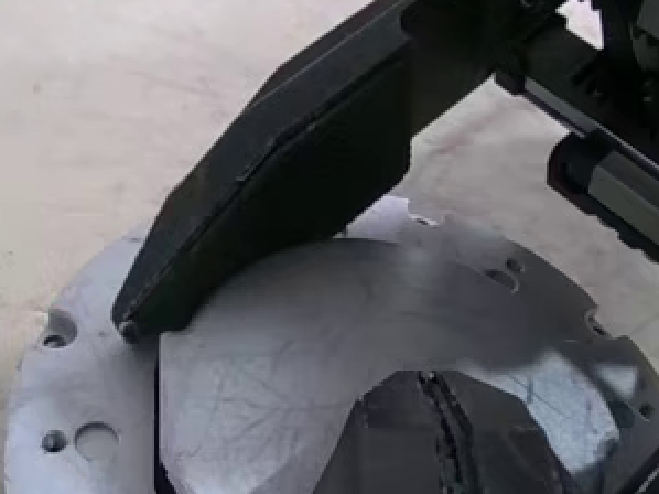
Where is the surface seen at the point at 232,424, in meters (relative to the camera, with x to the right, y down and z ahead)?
(-0.013, 0.024, 0.112)

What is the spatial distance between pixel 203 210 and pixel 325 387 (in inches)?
1.15

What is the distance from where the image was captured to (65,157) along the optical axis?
194 mm

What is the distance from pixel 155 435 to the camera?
112 millimetres

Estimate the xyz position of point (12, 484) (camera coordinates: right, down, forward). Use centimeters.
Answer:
(-4.0, 3.0, 10.7)

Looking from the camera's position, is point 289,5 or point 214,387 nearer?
point 214,387

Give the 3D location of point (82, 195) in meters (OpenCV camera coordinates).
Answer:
(-0.053, -0.010, 0.187)

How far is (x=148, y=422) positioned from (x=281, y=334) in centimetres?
2.2

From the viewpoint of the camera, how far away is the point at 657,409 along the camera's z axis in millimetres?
123

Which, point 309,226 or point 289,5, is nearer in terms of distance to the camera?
point 309,226

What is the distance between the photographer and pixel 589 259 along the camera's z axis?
0.20 m

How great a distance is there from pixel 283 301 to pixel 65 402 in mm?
33

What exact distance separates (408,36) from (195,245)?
42 mm

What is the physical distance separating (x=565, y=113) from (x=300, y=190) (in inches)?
1.73

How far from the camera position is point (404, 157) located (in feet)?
0.46

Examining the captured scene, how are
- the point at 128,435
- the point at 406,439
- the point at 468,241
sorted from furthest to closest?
the point at 468,241 > the point at 128,435 > the point at 406,439

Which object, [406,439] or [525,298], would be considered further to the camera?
[525,298]

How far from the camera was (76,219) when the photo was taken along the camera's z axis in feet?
0.60

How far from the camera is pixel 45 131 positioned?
0.20 meters

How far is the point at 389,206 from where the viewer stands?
0.498 feet

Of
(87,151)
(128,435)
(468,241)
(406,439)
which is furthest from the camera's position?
(87,151)

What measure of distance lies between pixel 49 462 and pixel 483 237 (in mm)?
80

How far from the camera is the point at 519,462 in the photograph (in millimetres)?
73
